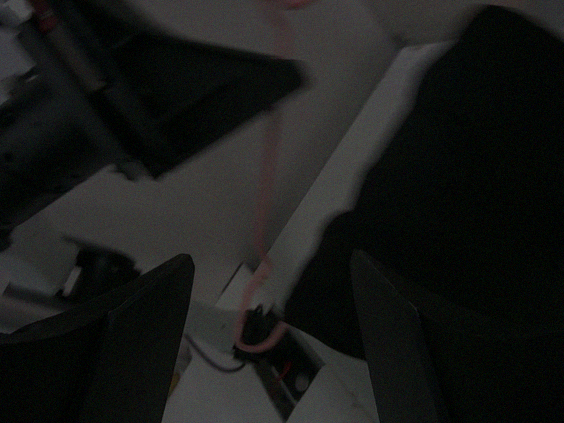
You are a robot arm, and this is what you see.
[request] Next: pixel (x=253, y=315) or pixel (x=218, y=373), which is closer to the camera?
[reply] pixel (x=253, y=315)
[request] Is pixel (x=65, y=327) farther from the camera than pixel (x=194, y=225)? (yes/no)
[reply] no
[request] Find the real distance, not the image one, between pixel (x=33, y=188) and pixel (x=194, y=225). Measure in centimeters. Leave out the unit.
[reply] 65.9
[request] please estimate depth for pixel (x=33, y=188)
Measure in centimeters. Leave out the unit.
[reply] 18.5
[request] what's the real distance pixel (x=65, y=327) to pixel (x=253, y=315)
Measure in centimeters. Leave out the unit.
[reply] 53.8
